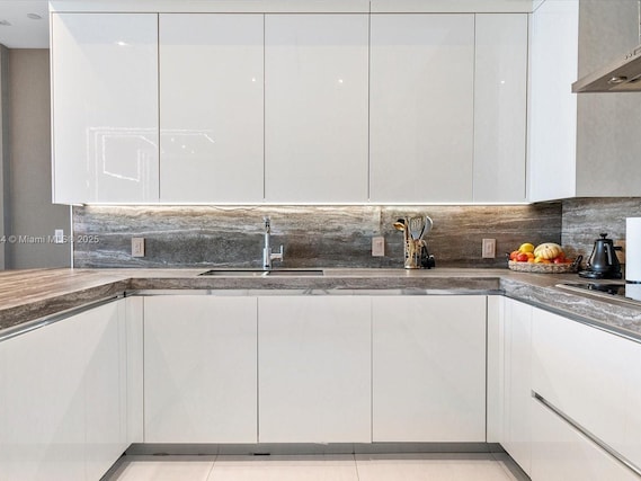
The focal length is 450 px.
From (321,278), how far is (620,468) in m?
1.26

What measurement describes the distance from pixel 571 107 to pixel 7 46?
3.57m

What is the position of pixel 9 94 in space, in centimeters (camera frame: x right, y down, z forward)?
(-218, -103, 316)

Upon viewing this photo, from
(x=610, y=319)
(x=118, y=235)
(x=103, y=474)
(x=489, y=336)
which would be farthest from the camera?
(x=118, y=235)

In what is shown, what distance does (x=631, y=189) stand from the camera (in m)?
2.06

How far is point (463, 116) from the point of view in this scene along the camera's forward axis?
2442 millimetres

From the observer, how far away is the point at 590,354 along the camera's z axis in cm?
142

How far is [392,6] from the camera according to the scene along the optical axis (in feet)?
7.92

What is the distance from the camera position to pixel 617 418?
128 cm

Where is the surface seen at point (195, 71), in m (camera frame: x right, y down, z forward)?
(-0.67, -0.90, 2.41)

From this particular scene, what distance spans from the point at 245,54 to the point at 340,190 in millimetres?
887

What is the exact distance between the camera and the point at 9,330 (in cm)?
125

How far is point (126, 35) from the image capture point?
2404 mm

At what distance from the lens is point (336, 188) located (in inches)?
96.3

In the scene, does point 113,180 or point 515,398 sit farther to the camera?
point 113,180

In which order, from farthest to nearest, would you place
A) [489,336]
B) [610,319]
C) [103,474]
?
[489,336] > [103,474] > [610,319]

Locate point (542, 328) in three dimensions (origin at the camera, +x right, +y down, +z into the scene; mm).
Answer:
(845, 335, 1741)

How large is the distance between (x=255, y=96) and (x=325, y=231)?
34.1 inches

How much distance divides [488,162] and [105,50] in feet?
6.98

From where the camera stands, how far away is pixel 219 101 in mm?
2424

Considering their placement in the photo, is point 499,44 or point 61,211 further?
point 61,211

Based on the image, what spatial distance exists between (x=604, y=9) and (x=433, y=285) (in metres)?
1.44

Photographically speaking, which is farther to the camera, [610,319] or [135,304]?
[135,304]
